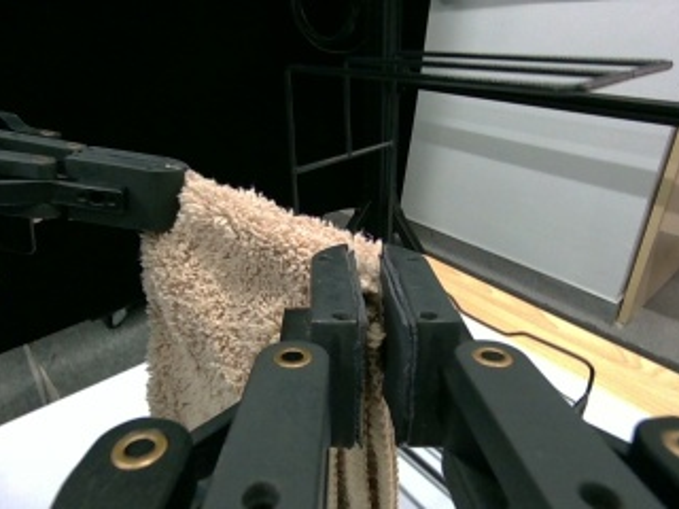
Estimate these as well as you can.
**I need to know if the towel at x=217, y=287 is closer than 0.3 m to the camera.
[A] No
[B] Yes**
B

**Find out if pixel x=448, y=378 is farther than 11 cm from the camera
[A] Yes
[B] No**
B

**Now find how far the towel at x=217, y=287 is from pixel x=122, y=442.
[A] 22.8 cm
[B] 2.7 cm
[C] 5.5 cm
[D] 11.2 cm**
D

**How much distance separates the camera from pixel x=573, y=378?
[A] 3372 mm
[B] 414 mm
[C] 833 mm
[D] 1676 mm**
B

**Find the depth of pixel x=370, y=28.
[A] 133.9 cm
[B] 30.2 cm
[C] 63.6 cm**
A

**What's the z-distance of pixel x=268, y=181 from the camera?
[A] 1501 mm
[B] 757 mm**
A

